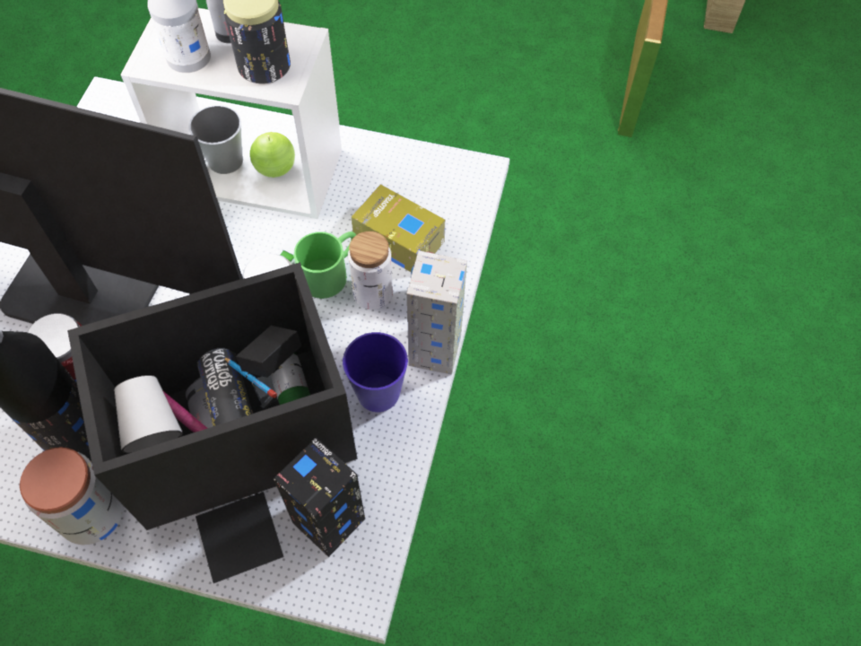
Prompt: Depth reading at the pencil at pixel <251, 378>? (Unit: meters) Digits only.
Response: 1.12

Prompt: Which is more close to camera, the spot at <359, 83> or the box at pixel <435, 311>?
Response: box at pixel <435, 311>

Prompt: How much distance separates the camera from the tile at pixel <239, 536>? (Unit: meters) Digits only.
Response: 1.18

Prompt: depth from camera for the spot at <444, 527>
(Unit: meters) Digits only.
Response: 2.08

